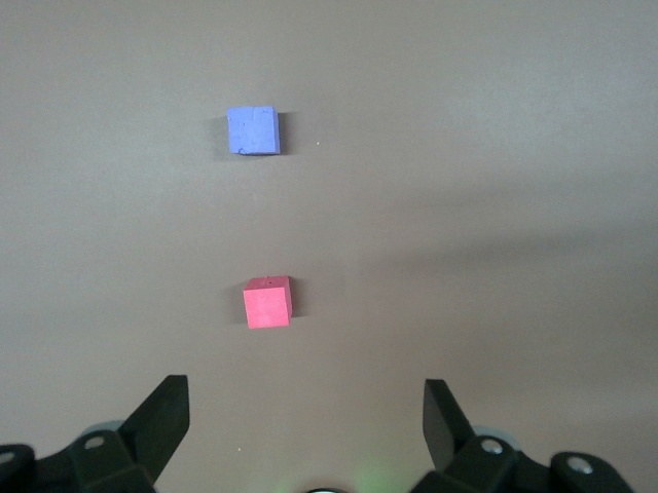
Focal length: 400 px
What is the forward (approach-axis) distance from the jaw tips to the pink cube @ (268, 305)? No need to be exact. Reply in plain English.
Around 16 inches to go.

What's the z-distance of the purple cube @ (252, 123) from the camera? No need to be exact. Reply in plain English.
About 21 inches from the camera.

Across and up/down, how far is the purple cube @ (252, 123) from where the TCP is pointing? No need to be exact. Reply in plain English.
Translate 4 inches left and 8 inches up.

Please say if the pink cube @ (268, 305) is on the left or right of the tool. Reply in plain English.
I'm going with left.

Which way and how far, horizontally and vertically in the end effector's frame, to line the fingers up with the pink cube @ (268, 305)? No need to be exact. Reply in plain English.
Go 3 inches left and 2 inches down.

